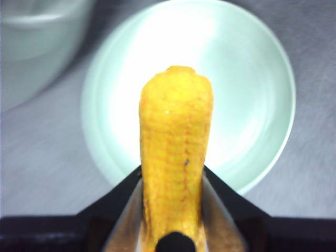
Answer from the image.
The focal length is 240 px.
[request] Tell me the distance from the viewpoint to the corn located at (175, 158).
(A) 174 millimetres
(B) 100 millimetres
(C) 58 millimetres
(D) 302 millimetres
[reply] B
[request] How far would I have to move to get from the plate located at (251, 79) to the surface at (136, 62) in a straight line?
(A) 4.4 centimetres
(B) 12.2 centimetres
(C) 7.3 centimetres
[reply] B
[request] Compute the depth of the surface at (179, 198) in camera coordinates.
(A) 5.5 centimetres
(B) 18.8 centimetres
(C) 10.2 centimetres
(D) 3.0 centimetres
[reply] C
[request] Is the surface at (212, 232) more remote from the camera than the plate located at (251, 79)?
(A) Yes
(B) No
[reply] B
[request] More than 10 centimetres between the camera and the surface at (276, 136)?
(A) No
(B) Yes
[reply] B
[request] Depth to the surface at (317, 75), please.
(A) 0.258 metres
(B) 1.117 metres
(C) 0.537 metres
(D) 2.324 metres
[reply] A
